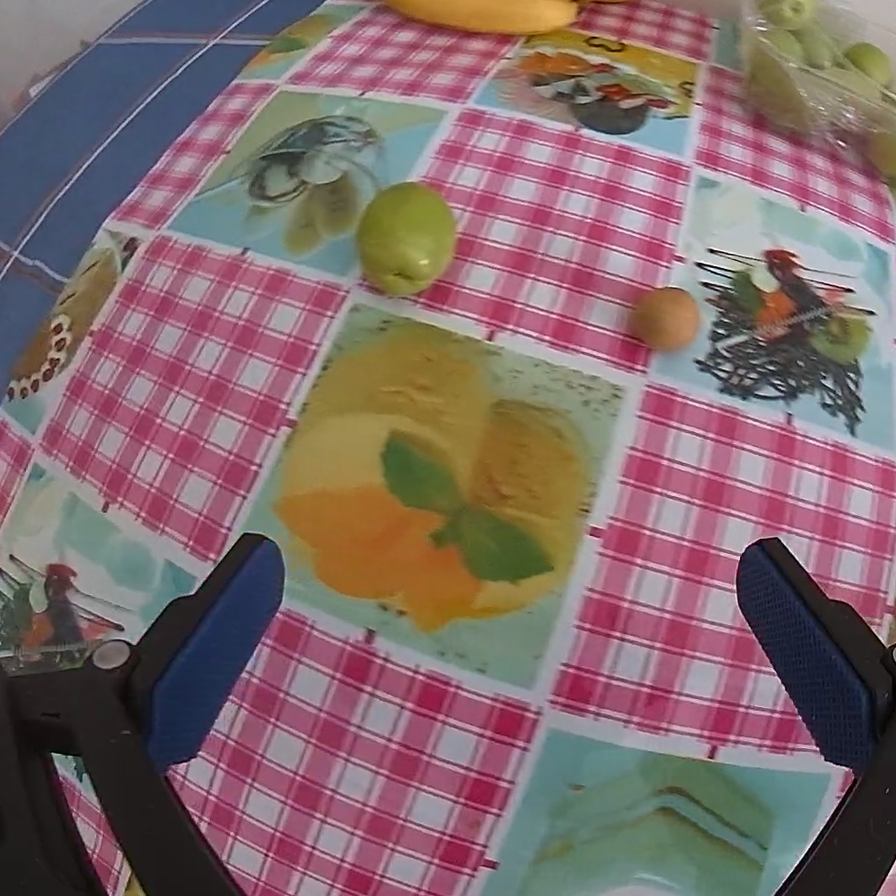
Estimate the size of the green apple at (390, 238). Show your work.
True span ≈ 3.7 cm
Endpoints: (355, 238), (455, 238)
Span in the image = 455 − 355 = 100 px
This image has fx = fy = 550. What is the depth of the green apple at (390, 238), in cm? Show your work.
Depth = focal length × true span / span in the image = 550 × 3.7 / 100 = 20.4 cm
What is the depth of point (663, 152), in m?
0.25
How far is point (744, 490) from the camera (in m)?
0.18
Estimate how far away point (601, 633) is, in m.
0.16
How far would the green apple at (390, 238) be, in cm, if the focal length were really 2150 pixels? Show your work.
Depth = focal length × true span / span in the image = 2150 × 3.7 / 100 = 79.5 cm
